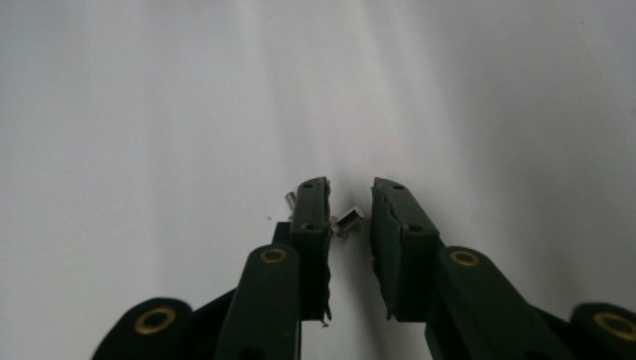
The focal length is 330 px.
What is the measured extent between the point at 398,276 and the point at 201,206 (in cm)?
8.9

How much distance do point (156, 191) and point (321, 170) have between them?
0.071 metres

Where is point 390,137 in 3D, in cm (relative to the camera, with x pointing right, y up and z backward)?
(2.7, 1.6, -12.2)

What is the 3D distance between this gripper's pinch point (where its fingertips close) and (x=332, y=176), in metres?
0.014

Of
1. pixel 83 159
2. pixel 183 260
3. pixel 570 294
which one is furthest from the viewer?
pixel 83 159

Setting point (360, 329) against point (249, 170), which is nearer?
point (360, 329)

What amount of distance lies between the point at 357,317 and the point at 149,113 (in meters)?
0.124

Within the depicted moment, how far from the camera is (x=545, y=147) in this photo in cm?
11.1

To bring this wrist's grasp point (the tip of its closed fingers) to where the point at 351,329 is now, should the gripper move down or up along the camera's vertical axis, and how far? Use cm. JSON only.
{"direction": "down", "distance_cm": 4.3}

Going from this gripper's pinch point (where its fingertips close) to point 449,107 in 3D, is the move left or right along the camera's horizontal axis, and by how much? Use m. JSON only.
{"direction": "right", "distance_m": 0.040}

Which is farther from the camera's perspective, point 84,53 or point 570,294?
point 84,53

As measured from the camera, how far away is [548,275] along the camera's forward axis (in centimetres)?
10.1

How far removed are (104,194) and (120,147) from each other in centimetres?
2.2

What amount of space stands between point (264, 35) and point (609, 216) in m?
0.145

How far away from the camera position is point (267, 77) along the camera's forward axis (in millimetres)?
140

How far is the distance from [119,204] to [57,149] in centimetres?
4.7

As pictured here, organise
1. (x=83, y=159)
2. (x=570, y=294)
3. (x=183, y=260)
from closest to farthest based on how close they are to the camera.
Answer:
(x=570, y=294), (x=183, y=260), (x=83, y=159)

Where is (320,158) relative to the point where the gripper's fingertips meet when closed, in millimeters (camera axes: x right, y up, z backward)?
(-8, 15, -13)

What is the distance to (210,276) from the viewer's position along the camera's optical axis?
12.3 centimetres

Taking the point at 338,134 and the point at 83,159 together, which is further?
the point at 83,159

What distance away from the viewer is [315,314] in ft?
0.248

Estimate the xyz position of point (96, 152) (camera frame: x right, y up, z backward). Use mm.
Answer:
(-101, 13, -148)

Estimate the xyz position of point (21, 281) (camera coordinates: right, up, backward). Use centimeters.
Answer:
(-12.7, -4.3, -13.9)

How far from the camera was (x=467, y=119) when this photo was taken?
118mm

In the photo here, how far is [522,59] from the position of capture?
0.392ft

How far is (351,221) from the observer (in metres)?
0.112

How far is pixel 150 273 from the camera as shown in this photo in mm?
128
